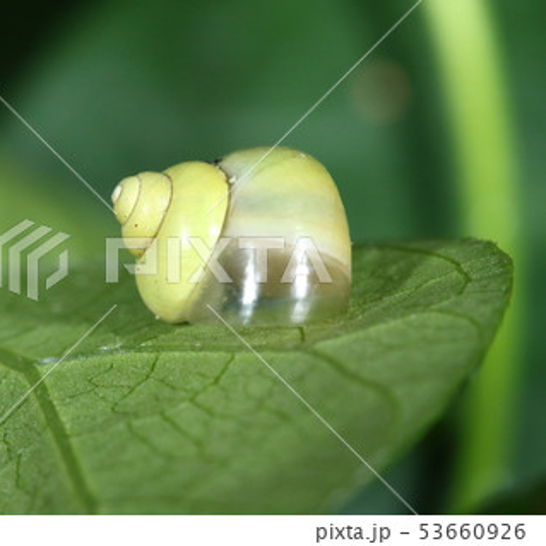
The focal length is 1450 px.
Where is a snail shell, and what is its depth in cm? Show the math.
Pixel: (238, 238)
Edge pixels: (122, 226), (350, 250)
Size in the image = sqrt((350 - 122)^2 + (250 - 226)^2) = 229 px
Physical size: about 1.8 cm
Depth = focal length * physical size / size in the image = 1450 * 1.8 / 229 = 11.4 cm
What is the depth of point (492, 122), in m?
0.158
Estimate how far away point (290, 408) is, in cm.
9.5
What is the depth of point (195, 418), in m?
0.097
